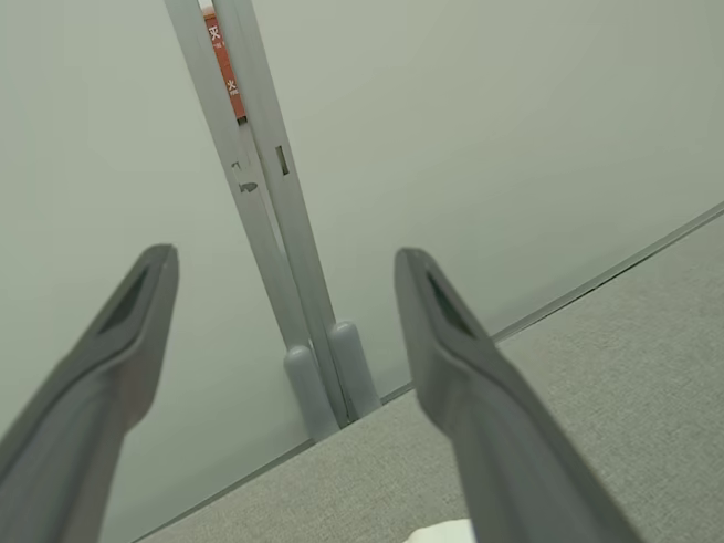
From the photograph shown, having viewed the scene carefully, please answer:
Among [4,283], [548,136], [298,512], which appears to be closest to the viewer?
[298,512]

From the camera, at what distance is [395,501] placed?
36.4cm

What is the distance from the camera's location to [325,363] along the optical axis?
0.737 metres

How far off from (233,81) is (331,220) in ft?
0.663

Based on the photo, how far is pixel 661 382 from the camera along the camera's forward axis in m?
0.417

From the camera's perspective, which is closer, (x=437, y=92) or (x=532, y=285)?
(x=437, y=92)

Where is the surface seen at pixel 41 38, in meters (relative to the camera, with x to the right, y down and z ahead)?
(-0.280, -0.206, 0.424)

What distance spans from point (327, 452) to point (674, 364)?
0.257m

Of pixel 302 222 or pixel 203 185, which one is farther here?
pixel 302 222

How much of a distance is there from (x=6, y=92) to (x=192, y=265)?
0.824 ft

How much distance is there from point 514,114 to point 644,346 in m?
0.375

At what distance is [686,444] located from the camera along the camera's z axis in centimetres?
36.8

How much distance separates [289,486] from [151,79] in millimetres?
380

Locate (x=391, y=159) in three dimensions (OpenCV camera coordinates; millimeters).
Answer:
(35, -134, 657)

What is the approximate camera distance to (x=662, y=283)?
52.5 cm

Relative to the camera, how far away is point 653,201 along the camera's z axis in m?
0.939

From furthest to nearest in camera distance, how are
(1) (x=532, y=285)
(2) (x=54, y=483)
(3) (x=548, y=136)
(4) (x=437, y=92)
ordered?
(1) (x=532, y=285) → (3) (x=548, y=136) → (4) (x=437, y=92) → (2) (x=54, y=483)

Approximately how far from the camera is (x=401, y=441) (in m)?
0.410

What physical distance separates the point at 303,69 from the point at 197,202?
0.182 meters

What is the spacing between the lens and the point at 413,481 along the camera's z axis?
37.7 centimetres

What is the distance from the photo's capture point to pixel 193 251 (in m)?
0.574

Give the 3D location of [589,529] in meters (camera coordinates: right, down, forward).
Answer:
(0.024, 0.028, 0.064)

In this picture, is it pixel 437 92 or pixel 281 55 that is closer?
pixel 281 55
